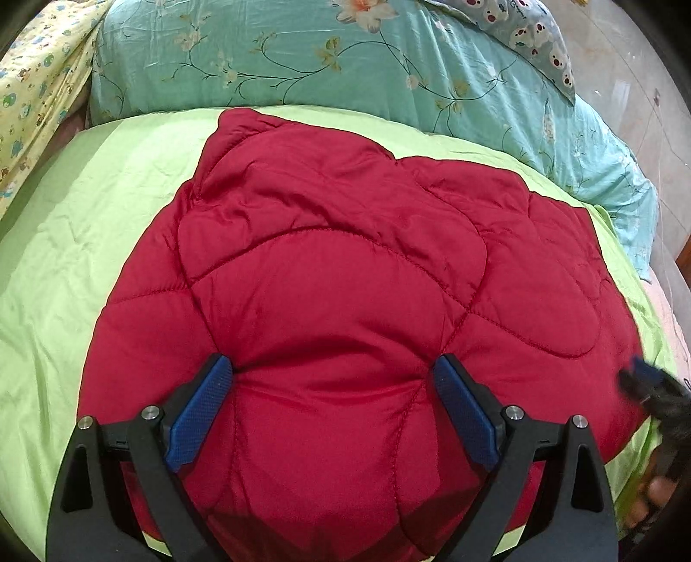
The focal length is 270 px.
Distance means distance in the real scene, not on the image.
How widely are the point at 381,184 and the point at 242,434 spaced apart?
6.01 inches

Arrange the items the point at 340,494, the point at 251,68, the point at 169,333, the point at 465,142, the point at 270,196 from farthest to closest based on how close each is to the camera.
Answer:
the point at 465,142 → the point at 251,68 → the point at 270,196 → the point at 169,333 → the point at 340,494

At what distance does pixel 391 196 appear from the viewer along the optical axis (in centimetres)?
14.7

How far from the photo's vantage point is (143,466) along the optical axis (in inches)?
1.65

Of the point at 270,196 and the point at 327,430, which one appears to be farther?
the point at 270,196

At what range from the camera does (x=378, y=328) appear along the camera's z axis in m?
0.107

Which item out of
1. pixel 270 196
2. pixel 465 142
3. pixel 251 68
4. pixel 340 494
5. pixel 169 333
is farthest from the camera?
pixel 465 142

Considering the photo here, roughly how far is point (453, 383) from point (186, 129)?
18.79 inches

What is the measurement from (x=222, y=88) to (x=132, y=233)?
1.127 ft

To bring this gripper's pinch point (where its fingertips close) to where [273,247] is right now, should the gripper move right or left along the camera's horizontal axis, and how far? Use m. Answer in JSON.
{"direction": "left", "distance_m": 0.027}

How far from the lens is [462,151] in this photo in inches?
17.32

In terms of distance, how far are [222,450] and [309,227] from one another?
10.9cm

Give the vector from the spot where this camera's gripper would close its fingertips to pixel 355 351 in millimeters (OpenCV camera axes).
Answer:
(9, -7, -25)

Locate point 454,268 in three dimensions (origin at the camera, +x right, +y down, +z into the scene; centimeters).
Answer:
(6.1, -0.7, 12.4)

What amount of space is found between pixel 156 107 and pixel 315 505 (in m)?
0.634

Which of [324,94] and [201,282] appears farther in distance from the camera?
[324,94]

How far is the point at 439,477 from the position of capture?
0.082 m

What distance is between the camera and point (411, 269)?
12.2 cm

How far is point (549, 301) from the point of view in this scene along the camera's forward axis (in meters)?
0.115

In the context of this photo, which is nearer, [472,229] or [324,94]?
[472,229]

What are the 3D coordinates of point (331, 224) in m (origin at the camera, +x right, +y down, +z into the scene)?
(-0.001, -0.028, 0.128)

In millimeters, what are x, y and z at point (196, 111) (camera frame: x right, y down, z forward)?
(-255, -320, 374)

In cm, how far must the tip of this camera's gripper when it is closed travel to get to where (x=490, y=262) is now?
10.2

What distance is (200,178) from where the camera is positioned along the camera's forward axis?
14.9 cm

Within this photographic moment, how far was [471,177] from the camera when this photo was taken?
18.7 centimetres

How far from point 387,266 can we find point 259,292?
0.058 m

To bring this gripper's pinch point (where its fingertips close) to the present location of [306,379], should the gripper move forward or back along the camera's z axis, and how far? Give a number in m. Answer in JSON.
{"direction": "back", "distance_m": 0.027}
